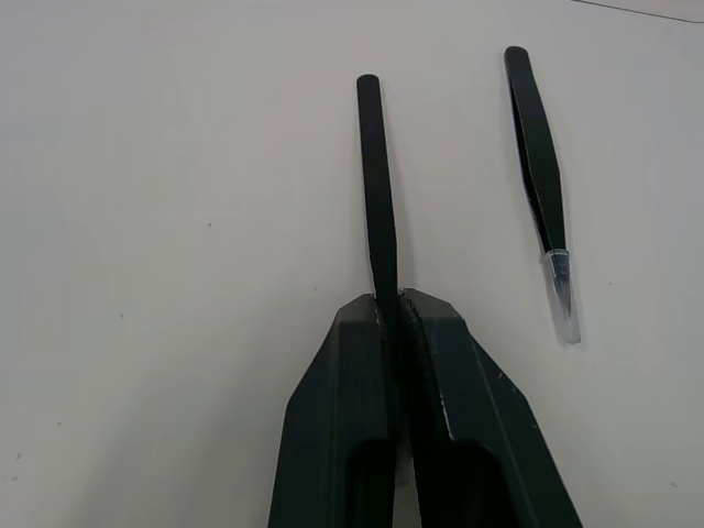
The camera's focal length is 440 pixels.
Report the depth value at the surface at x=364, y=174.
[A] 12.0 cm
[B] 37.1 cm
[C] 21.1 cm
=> [A]
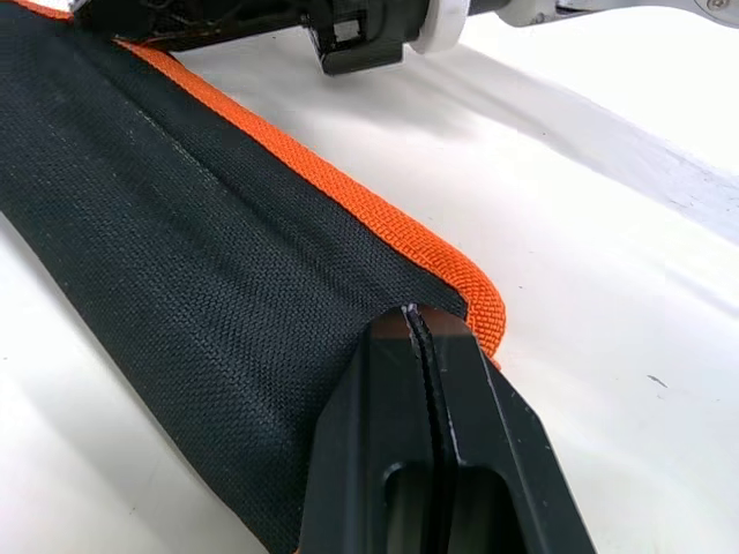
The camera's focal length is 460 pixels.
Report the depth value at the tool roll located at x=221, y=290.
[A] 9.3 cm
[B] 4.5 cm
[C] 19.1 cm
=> [A]
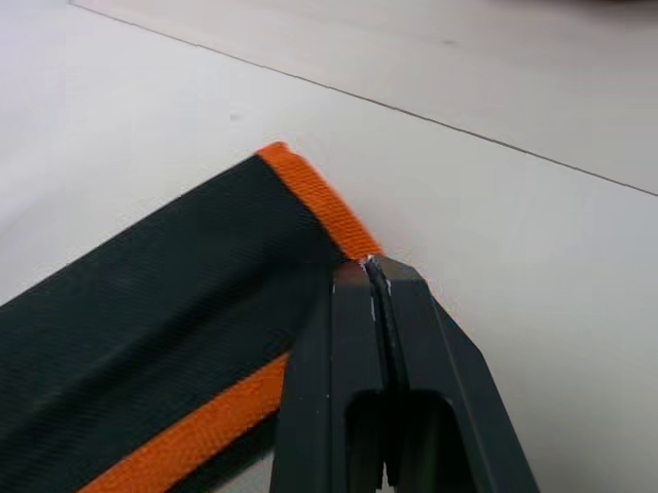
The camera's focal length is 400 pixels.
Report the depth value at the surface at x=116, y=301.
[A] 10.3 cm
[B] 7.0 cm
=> [A]
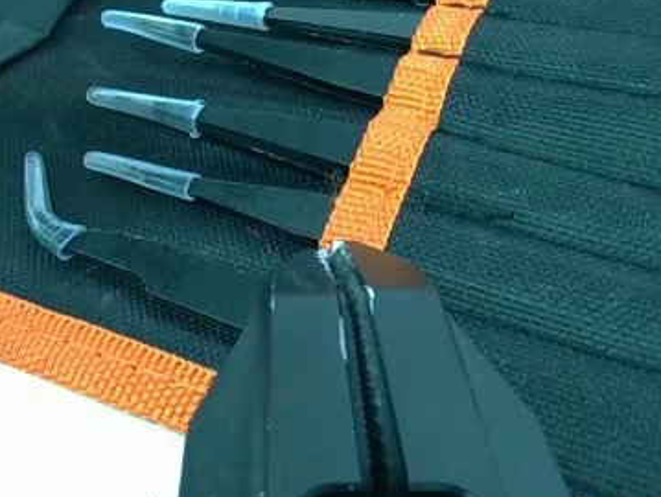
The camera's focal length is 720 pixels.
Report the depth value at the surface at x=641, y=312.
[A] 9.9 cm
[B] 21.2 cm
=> [A]
